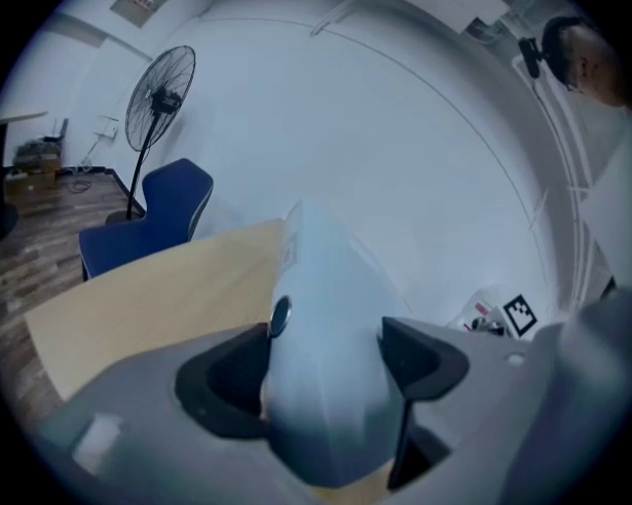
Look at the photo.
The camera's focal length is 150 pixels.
estimated depth of the spot at pixel (274,134)	83.3 centimeters
the spot at pixel (432,280) distance from viewpoint	105.6 centimeters
measured distance the spot at pixel (432,280) to the spot at pixel (456,176)	82.3 centimeters
the spot at pixel (456,176) distance from viewpoint	81.9 centimeters
estimated 3D distance, the spot at pixel (209,128) to the spot at pixel (422,251)	182.4 centimeters
distance from the spot at pixel (271,134) to the spot at pixel (274,134)	2.1 centimeters
the spot at pixel (209,128) camera distance	82.3 centimeters
the spot at pixel (271,134) vs the spot at pixel (422,251) closest	the spot at pixel (271,134)
